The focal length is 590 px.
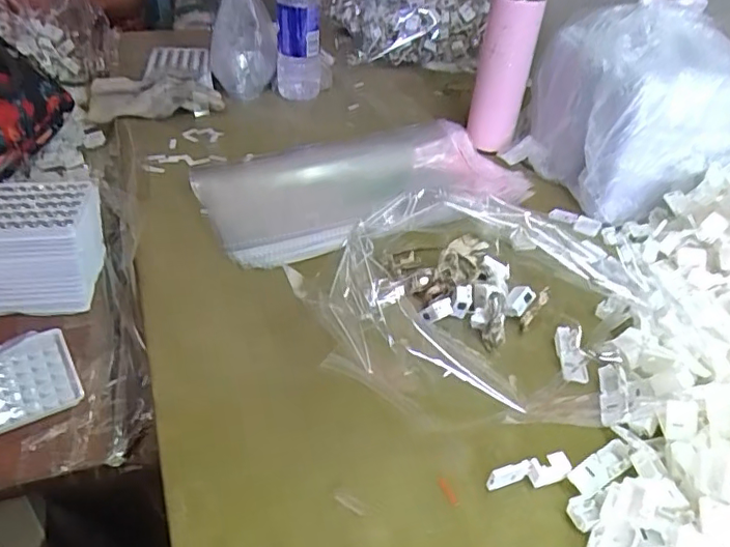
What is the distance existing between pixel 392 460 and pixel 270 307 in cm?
17.6

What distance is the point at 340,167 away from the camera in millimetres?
709

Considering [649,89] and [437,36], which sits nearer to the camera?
[649,89]

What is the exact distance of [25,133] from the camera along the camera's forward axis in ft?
2.29

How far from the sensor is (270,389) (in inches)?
17.46

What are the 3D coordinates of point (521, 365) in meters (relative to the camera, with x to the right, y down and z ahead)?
(0.129, 0.076, 0.490)

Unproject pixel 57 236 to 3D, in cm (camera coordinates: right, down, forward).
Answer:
(-26.4, -3.2, 50.9)

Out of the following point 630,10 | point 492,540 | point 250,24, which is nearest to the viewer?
point 492,540

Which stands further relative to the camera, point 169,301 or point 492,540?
point 169,301

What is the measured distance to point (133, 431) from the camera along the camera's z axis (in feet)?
1.50

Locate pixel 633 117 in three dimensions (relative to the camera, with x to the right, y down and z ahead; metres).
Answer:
(0.262, -0.152, 0.577)

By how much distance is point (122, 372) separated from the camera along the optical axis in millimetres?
496

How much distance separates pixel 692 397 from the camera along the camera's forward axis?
16.21 inches

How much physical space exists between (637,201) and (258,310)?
41.9 centimetres

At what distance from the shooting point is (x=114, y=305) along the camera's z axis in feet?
1.81

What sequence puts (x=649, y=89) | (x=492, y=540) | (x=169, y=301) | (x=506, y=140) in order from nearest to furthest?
(x=492, y=540) → (x=169, y=301) → (x=649, y=89) → (x=506, y=140)

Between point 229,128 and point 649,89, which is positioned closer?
point 649,89

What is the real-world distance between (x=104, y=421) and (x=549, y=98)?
601mm

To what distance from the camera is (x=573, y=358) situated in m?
0.48

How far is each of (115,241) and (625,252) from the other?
1.703 ft

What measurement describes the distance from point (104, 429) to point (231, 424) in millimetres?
111

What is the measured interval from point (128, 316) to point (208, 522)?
0.24 meters

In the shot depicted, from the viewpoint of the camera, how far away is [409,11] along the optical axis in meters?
0.98
